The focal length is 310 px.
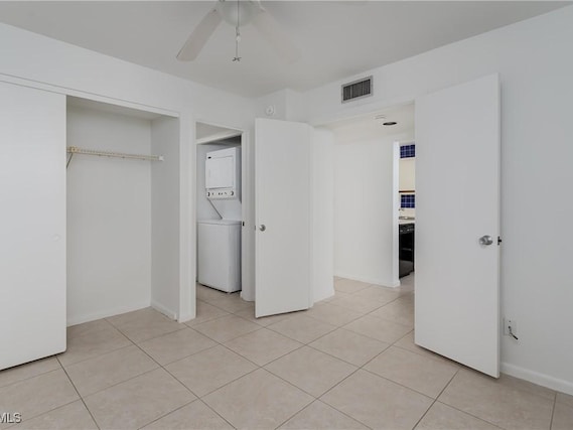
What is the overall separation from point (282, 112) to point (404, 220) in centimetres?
299

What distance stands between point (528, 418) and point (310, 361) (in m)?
1.32

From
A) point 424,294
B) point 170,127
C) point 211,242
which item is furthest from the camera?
point 211,242

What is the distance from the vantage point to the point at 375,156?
14.9 feet

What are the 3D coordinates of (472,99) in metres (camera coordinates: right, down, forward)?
(1.34, -0.83, 2.28)

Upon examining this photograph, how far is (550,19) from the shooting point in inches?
83.6

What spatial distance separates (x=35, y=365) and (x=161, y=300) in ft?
4.18

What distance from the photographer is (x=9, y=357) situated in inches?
84.5

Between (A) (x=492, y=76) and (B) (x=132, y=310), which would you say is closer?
(A) (x=492, y=76)

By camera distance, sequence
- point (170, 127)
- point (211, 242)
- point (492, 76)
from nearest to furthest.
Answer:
point (492, 76)
point (170, 127)
point (211, 242)

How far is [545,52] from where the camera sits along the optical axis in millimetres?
2146

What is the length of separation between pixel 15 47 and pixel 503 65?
3543mm

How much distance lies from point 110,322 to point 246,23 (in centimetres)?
298

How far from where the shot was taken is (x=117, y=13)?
2.04 m

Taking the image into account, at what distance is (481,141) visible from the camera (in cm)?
224

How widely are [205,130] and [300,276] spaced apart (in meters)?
2.25

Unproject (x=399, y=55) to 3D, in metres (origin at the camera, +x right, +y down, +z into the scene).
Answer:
(0.98, -1.38, 2.73)

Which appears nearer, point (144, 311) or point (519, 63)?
point (519, 63)

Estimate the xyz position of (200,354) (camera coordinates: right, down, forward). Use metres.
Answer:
(-0.69, 1.12, 2.44)

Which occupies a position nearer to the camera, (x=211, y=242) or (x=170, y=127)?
(x=170, y=127)

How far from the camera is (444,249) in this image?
246 centimetres

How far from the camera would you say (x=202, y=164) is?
485 centimetres

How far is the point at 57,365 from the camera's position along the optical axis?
224cm
